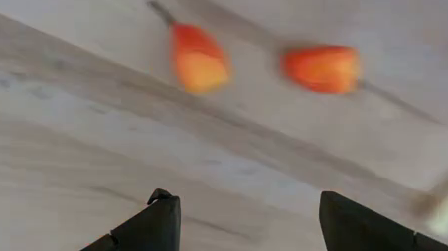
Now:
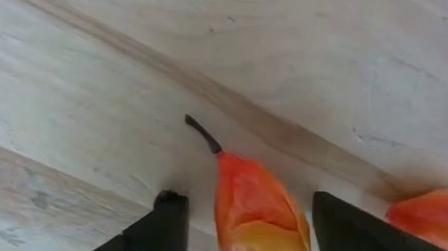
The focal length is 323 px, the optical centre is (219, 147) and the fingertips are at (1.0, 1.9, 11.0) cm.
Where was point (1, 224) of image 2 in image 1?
[32, 84]
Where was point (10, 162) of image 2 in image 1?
[38, 38]
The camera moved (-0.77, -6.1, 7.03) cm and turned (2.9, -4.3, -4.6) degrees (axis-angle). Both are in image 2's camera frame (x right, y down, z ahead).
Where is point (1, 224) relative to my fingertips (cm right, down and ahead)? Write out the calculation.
Same point in image 1: (32, 84)
Lens distortion: small
With the camera's turn undone = (32, 84) rotated by (-2.9, 4.3, 4.6) degrees = (69, 90)
Disparity in y = 90 - 224 = -134 px
Pixels from centre = 90 - 147 = -57 px
Depth = (focal length · move down - pixels from centre · move ahead) / disparity = (323 · (-6.1) - (-57) · 7.03) / (-134) = (-1970.3 - (-400.71)) / (-134) = -1569.59 / (-134) = 11.7 cm
Right of the camera = (x - centre x) · depth / focal length = (1 - 219) · 11.7 / 323 = -7.9 cm
Down from the camera = (y - centre y) · depth / focal length = (224 - 147) · 11.7 / 323 = 2.8 cm
Offset = (right, down, depth) - fingertips = (-7.9, 2.8, 11.7) - (1.0, 1.9, 11.0) = (-8.9, 0.9, 0.7) cm
Between the fingers? no
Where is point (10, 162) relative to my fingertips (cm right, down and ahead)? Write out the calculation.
Same point in image 1: (38, 38)
Lens distortion: small
With the camera's turn undone = (38, 38) rotated by (-2.9, 4.3, 4.6) degrees = (79, 47)
Disparity in y = 47 - 162 = -115 px
Pixels from centre = 47 - 147 = -100 px
Depth = (focal length · move down - pixels from centre · move ahead) / disparity = (323 · (-6.1) - (-100) · 7.03) / (-115) = (-1970.3 - (-703)) / (-115) = -1267.3 / (-115) = 11.0 cm
Right of the camera = (x - centre x) · depth / focal length = (10 - 219) · 11.0 / 323 = -7.1 cm
Down from the camera = (y - centre y) · depth / focal length = (162 - 147) · 11.0 / 323 = 0.5 cm
Offset = (right, down, depth) - fingertips = (-7.1, 0.5, 11.0) - (1.0, 1.9, 11.0) = (-8.1, -1.4, 0.0) cm
Between the fingers? no
